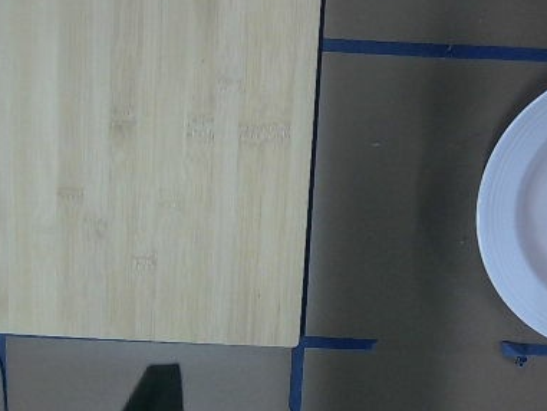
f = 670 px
(1) Using depth, how far is pixel <441, 121> from pixel <3, 134>? [cm] Round it. Number only.
Solution: 33
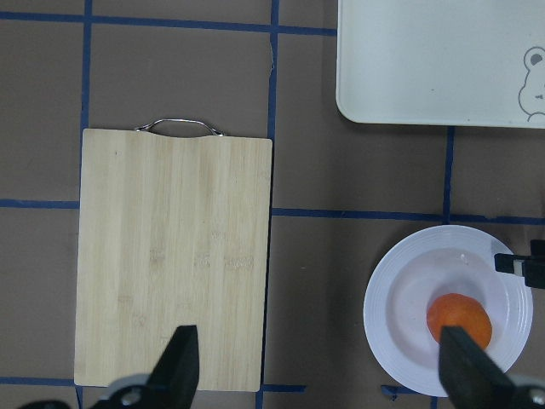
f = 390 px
(2) Using depth, how far is pixel <387, 212> from pixel <180, 21>? [cm] Round it. Number only.
Solution: 37
